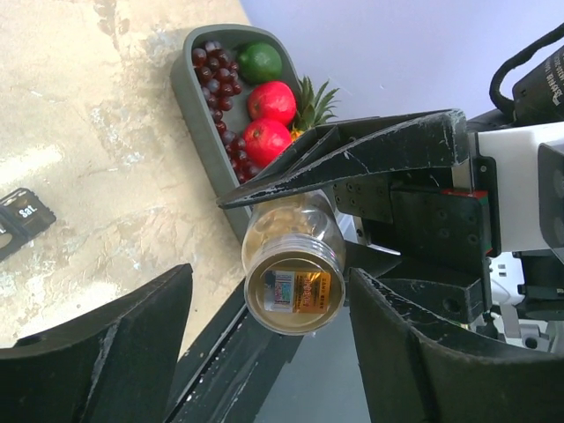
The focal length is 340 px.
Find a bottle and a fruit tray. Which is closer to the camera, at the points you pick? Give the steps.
Bottle: pixel (293, 255), depth ≈ 13.2 cm
Fruit tray: pixel (232, 37), depth ≈ 51.2 cm
Compare the depths: 13.2 < 51.2
Closer: bottle
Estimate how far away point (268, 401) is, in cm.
50.3
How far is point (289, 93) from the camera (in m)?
0.56
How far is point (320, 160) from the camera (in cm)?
16.7
